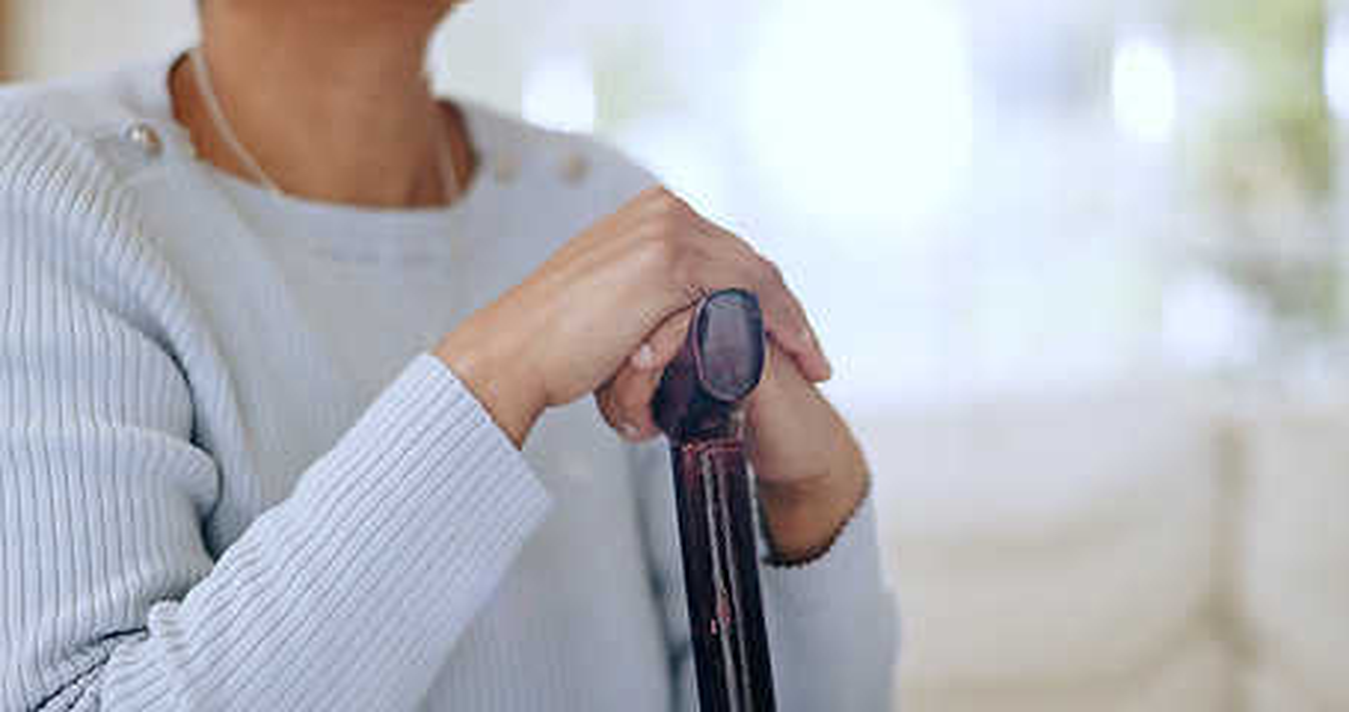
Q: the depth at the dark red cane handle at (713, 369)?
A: 80.4 centimetres
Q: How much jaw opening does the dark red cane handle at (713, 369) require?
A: 3.3 centimetres
